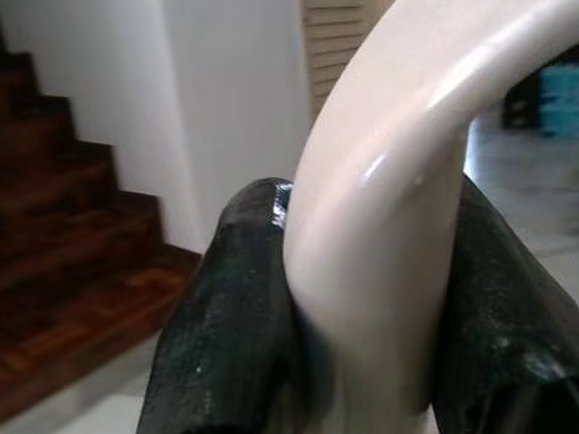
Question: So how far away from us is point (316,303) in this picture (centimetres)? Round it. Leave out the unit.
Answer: 6

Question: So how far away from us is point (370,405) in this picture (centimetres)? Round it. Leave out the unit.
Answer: 7

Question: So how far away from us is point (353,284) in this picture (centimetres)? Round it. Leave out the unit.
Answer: 6

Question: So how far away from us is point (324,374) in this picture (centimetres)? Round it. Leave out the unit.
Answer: 7

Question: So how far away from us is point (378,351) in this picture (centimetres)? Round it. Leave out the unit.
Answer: 7

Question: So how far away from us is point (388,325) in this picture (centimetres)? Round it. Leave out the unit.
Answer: 6

